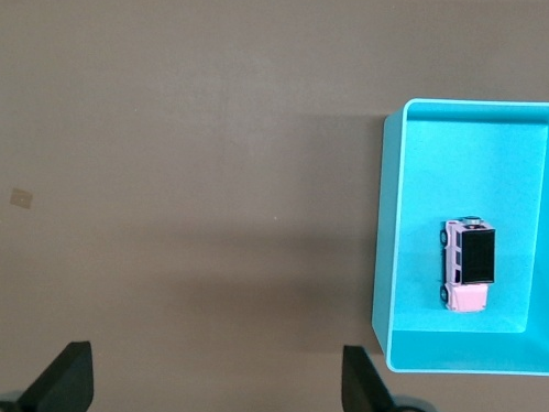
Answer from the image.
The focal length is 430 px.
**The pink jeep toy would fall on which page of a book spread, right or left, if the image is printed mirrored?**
left

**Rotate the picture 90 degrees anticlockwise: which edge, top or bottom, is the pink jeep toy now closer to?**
top

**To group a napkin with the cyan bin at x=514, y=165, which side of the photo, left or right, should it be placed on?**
right

